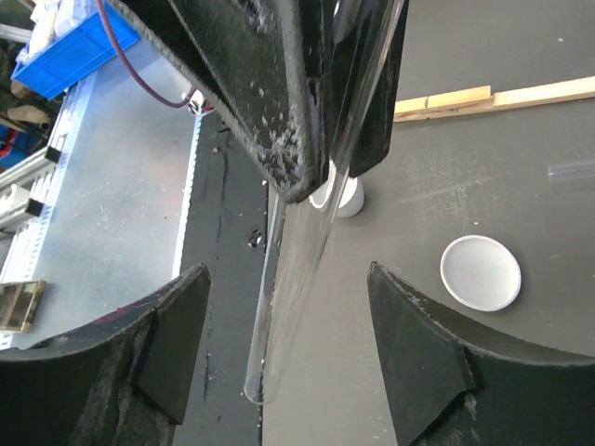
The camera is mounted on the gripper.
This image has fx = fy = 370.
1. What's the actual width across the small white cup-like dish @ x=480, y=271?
~5.3 cm
